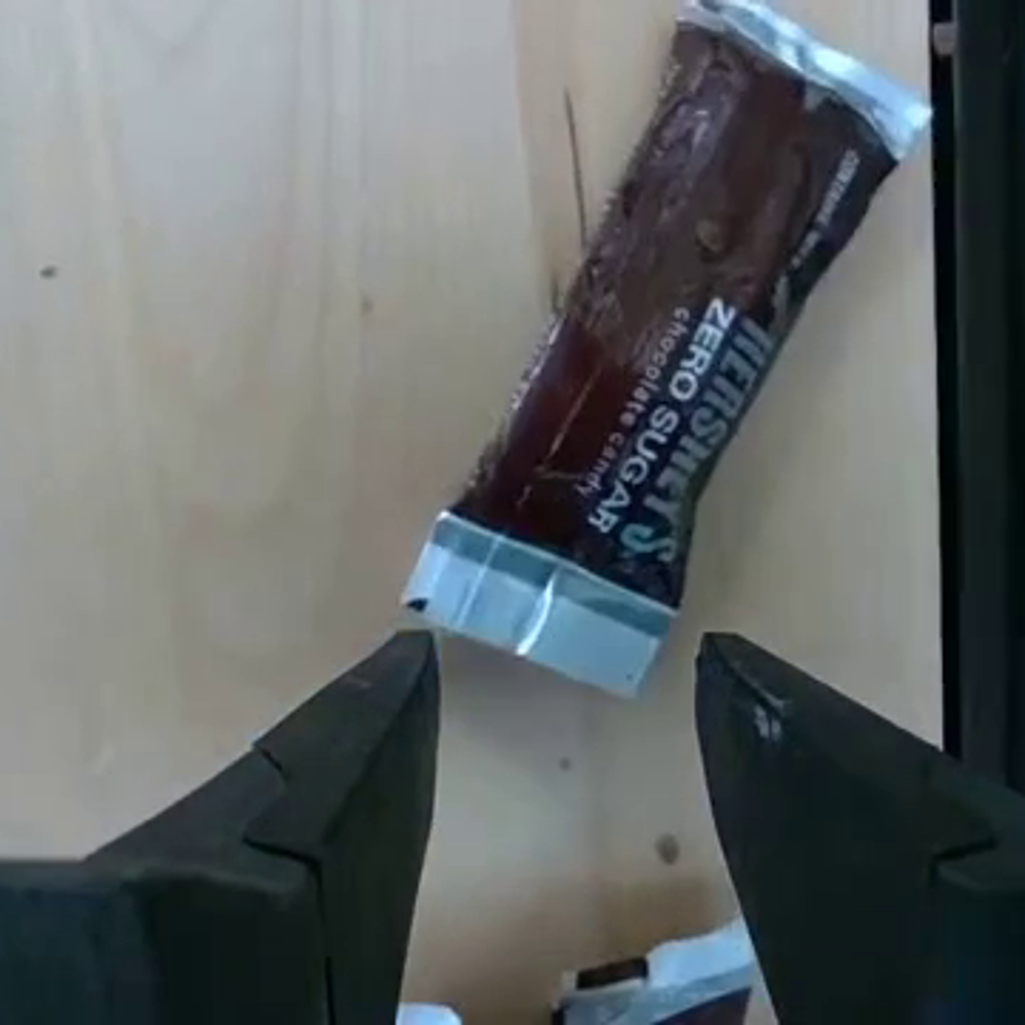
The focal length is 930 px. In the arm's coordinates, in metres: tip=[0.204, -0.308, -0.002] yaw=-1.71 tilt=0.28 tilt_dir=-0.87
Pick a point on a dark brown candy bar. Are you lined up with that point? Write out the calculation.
Dark brown candy bar: pixel (673, 357)
Where the gripper would land: (578, 680)
Error right in the picture: about 0.012 m
Error up in the picture: about 0.038 m
Picture right, in the arm's axes = (cos(yaw), sin(yaw)) = (cos(-1.71), sin(-1.71)) = (-0.139, -0.990)
Picture up, in the arm's axes = (-sin(yaw), cos(yaw)) = (0.990, -0.139)
Move = error right * picture right + error up * picture up = 0.012 * (-0.139, -0.990) + 0.038 * (0.990, -0.139) = (0.036, -0.017) m
Target = tip + move = (0.204, -0.308) + (0.036, -0.017) = (0.240, -0.325) m
Distance to move = sqrt(0.036^2 + (-0.017)^2) = 0.040 m
Lined up (within 0.02 m)? 0.040 >= 0.02, so no
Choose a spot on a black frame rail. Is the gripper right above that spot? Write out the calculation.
Black frame rail: pixel (992, 400)
Where the gripper would land: (578, 680)
Error right in the picture: about 0.059 m
Error up in the picture: about 0.033 m
Picture right, in the arm's axes = (cos(yaw), sin(yaw)) = (cos(-1.71), sin(-1.71)) = (-0.139, -0.990)
Picture up, in the arm's axes = (-sin(yaw), cos(yaw)) = (0.990, -0.139)
Move = error right * picture right + error up * picture up = 0.059 * (-0.139, -0.990) + 0.033 * (0.990, -0.139) = (0.024, -0.063) m
Target = tip + move = (0.204, -0.308) + (0.024, -0.063) = (0.228, -0.371) m
Distance to move = sqrt(0.024^2 + (-0.063)^2) = 0.067 m
Lined up (within 0.02 m)? 0.067 >= 0.02, so no
